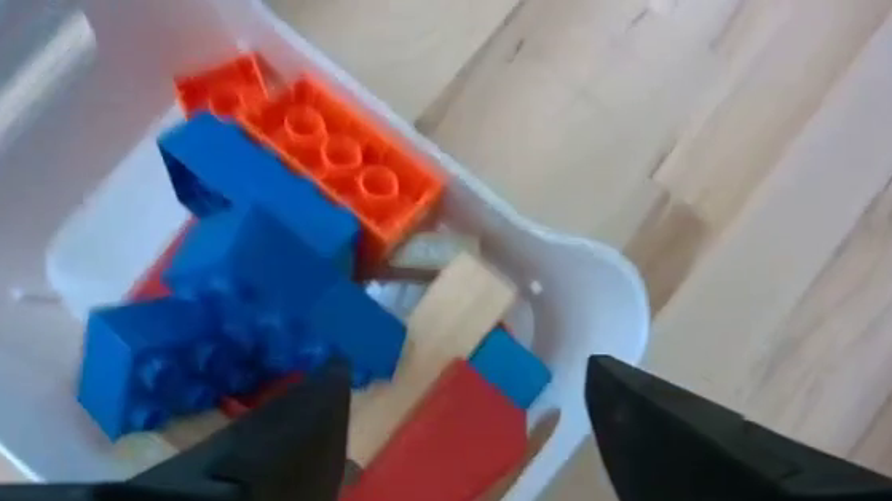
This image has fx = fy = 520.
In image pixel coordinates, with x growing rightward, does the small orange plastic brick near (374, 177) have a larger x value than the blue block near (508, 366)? No.
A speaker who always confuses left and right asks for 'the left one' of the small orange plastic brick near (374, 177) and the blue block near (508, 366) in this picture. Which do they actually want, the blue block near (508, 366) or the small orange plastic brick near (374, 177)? The blue block.
